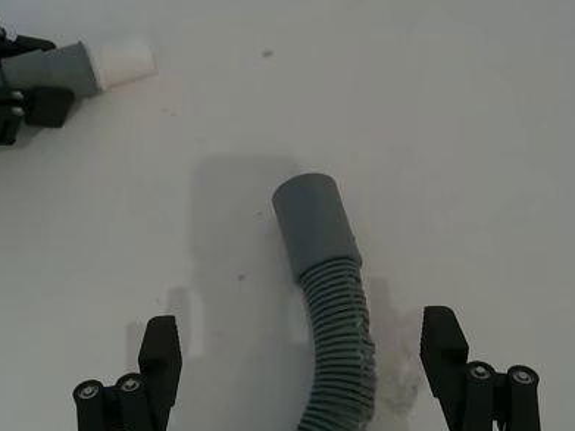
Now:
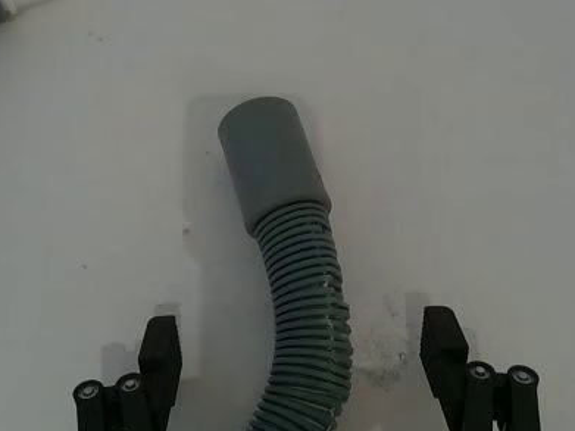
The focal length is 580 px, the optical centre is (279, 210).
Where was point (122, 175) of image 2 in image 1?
[190, 228]
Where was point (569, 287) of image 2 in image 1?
[555, 340]
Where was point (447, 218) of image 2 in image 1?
[455, 278]
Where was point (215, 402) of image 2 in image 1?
[261, 419]
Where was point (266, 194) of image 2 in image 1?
[312, 252]
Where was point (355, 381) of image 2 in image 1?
[378, 406]
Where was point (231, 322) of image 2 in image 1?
[276, 355]
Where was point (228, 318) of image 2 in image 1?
[274, 351]
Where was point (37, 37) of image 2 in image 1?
[122, 110]
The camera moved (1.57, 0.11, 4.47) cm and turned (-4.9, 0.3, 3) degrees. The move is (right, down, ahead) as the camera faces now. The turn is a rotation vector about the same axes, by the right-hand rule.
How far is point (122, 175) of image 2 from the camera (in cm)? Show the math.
Same point in image 1: (190, 228)
Lens distortion: small
With the camera's turn undone = (190, 228) rotated by (4.9, -0.3, -3) degrees = (187, 183)
Shift in x = 187 - 122 = 65 px
Pixels from centre = 187 - 279 = -92 px
Depth = (focal length * move right - pixels from centre * move ahead) / shift = (580 * 1.57 - (-92) * 4.47) / 65 = (910.6 - (-411.24)) / 65 = 1321.84 / 65 = 20.3 cm
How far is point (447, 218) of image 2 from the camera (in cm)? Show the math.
Same point in image 1: (455, 278)
Lens distortion: small
With the camera's turn undone = (455, 278) rotated by (4.9, -0.3, -3) degrees = (453, 219)
Shift in x = 453 - 447 = 6 px, too small to triangulate
Depth: about 20.2 cm
